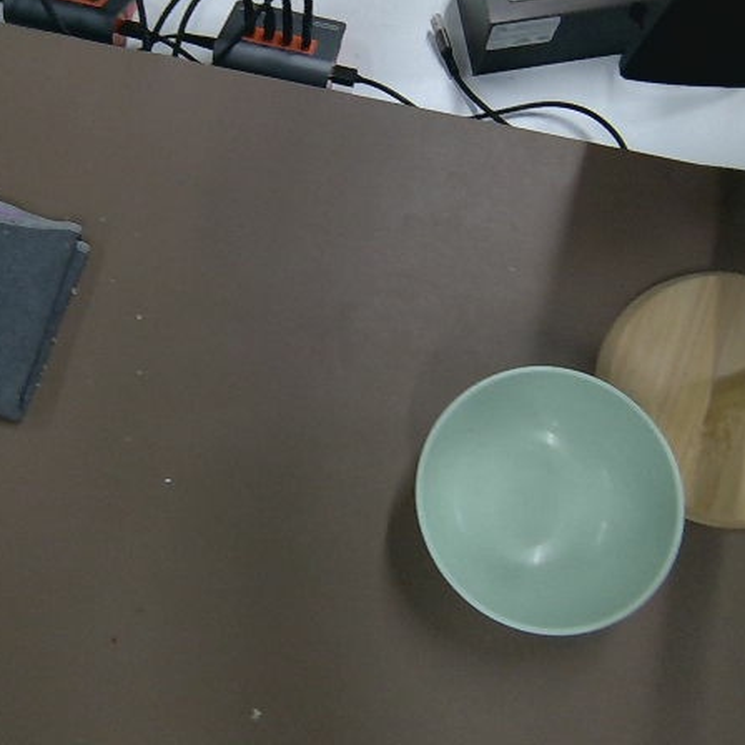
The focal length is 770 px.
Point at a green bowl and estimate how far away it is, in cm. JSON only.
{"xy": [549, 499], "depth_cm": 43.4}
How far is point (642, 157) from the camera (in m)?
0.493
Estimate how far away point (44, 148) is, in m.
0.503
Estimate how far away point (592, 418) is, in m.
0.416
